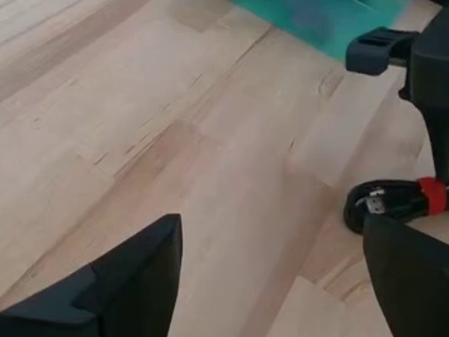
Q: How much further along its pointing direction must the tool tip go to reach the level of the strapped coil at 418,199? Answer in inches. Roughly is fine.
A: That'd be 7 in.
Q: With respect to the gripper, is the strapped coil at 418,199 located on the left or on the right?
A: Right, as far as I can tell.
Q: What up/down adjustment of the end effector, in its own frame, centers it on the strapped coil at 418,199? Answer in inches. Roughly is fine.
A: It's 3 in down.
